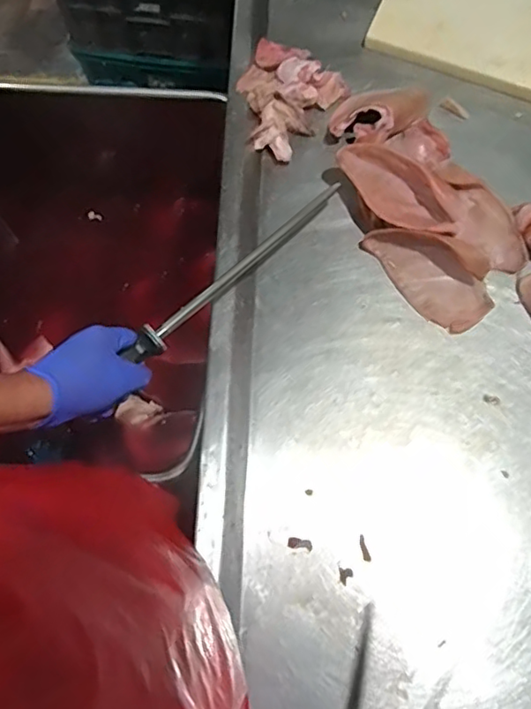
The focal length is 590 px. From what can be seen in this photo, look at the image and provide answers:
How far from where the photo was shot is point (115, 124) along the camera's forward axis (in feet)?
4.367

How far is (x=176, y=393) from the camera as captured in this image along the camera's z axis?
1.149 m

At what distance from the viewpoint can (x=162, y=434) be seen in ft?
3.747

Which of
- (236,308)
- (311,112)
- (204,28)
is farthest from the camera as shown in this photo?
(204,28)

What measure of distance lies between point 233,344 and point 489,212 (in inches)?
14.62

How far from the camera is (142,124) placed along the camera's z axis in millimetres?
1268

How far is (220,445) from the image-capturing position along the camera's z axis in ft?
2.197

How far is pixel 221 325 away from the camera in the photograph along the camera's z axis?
69.6 cm

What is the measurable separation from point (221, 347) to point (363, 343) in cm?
17.3

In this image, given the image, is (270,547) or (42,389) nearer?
(42,389)

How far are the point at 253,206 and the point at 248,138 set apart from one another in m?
0.103

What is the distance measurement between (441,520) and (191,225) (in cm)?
83.2

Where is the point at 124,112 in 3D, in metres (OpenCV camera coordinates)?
(-0.320, -0.551, 1.301)

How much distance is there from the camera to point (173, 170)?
1271 mm

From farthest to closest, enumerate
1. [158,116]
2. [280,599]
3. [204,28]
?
[204,28], [158,116], [280,599]

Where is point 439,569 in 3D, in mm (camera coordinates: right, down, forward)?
(187, 228, 645)

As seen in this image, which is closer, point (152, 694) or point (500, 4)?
point (152, 694)

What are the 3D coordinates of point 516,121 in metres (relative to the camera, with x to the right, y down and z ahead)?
(0.359, -0.333, 0.788)

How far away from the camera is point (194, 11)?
1368 mm

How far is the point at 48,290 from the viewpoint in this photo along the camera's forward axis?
1.237m

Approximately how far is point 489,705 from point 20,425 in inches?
20.62

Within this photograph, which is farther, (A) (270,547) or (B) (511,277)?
(B) (511,277)

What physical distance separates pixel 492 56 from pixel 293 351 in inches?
20.72
